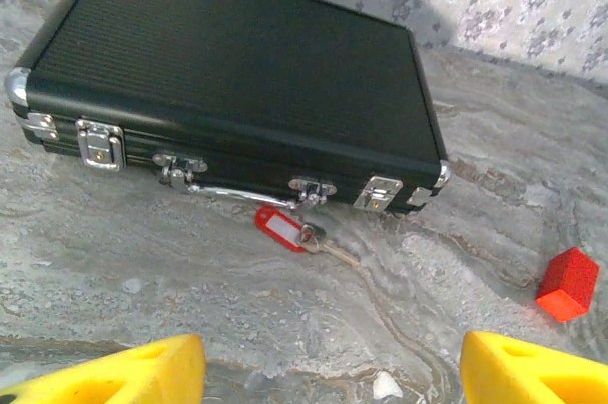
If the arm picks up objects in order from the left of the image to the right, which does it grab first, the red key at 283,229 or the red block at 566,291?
The red key.
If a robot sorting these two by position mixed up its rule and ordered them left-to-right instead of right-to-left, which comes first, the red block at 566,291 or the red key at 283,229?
The red key.
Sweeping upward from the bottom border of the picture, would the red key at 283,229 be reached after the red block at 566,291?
Yes.
